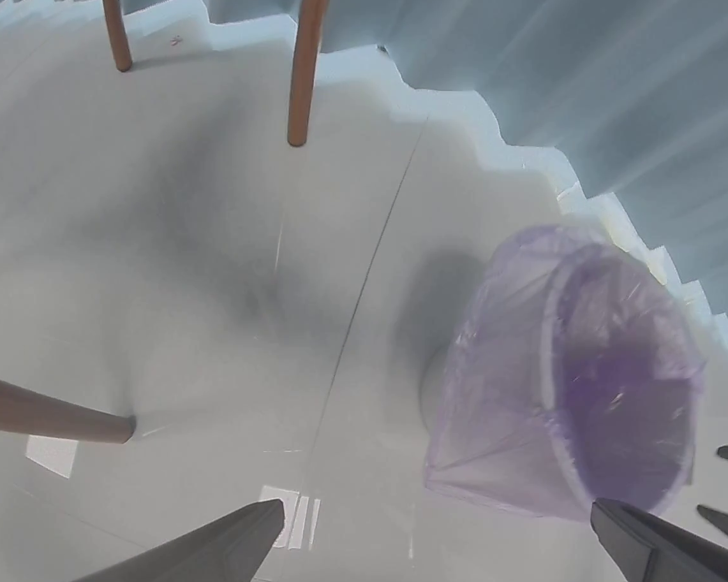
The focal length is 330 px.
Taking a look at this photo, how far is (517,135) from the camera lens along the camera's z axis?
1.773ft

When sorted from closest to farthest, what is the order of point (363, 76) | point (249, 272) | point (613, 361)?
point (613, 361) < point (249, 272) < point (363, 76)

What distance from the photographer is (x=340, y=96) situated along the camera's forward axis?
1.750 ft

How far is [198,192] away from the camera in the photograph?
0.41 m

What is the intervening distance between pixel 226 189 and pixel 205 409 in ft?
0.89

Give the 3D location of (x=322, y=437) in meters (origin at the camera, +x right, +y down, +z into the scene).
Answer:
(-0.051, 0.161, 0.351)

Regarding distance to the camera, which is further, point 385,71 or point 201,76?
point 385,71

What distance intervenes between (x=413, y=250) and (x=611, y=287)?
0.908ft

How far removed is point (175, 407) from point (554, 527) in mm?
544

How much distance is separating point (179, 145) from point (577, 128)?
2.219 feet

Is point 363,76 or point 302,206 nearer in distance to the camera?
point 302,206

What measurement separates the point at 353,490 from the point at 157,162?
0.48 meters

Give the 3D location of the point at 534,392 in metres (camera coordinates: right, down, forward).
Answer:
(0.100, 0.059, 0.173)

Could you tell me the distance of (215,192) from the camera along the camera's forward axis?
42.1cm

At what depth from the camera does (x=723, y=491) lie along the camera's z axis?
0.50 metres

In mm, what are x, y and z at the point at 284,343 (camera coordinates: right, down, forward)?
(-91, 59, 378)

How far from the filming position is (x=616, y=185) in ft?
1.77

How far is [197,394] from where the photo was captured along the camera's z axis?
0.34 m

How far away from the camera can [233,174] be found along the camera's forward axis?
0.43 m

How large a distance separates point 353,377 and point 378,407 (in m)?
0.05

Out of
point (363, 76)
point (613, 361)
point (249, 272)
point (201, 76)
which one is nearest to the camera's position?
point (613, 361)

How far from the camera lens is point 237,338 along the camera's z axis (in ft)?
1.21

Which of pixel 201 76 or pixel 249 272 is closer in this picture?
pixel 249 272
